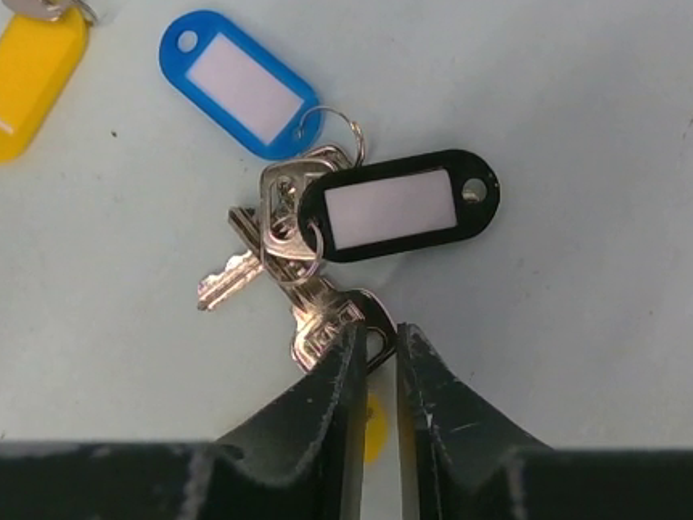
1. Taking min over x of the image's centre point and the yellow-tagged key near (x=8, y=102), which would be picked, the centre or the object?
The object.
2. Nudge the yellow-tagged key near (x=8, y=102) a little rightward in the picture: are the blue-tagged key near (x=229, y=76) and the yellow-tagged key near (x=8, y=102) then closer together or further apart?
Closer together.
